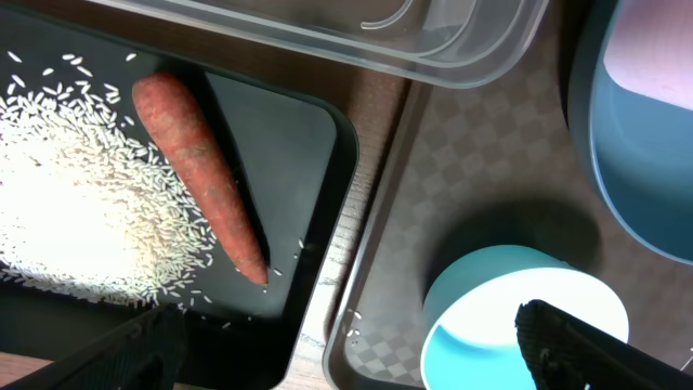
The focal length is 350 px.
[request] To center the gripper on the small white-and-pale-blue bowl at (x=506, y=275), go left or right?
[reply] right
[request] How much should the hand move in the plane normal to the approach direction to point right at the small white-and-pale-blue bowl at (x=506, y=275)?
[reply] 8.2 cm right, 4.4 cm down
